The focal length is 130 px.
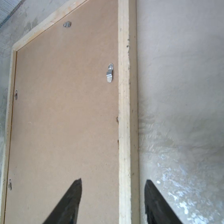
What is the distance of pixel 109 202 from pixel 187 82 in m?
0.158

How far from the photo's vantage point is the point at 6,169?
34.1 cm

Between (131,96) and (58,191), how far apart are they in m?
0.188

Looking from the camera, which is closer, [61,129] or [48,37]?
[61,129]

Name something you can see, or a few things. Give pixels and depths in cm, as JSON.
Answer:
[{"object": "rail", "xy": [124, 98], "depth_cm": 16.3}]

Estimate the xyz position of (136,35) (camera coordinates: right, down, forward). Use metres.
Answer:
(0.031, -0.088, 0.166)

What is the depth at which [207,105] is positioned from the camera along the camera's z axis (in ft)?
0.395

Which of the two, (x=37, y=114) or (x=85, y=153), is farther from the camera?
(x=37, y=114)

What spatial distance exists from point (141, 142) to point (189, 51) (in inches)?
3.94

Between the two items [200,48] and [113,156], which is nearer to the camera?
[200,48]

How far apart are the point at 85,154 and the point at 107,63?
0.414 ft

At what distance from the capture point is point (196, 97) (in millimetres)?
126

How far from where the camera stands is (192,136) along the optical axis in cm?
12.5

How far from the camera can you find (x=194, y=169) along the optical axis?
4.79 inches

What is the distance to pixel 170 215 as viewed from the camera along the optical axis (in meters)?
0.064

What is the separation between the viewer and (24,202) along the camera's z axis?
0.920ft

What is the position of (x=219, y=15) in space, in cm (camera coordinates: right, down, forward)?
(9.6, -8.1, 12.1)

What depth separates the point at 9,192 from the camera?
326 mm
